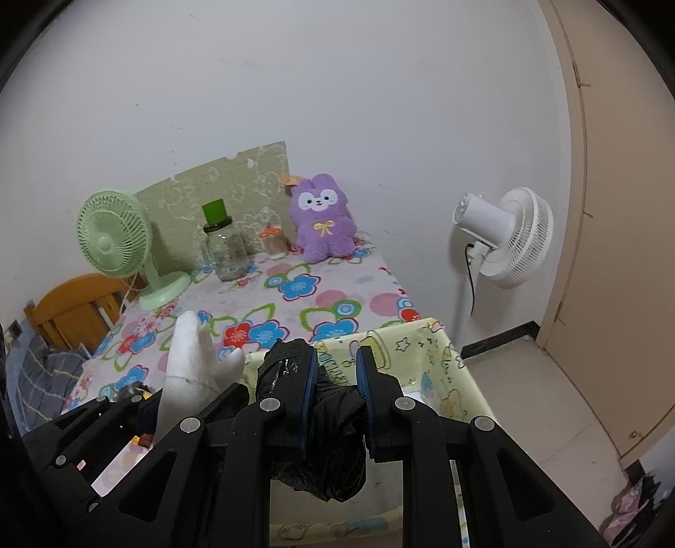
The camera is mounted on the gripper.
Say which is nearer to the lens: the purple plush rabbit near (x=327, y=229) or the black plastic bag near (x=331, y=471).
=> black plastic bag
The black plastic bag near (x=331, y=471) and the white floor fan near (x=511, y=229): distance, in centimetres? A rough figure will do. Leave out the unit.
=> 68
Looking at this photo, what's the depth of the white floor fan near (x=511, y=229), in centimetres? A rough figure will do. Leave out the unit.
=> 54
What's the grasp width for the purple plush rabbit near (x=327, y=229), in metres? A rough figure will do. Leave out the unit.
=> 0.12
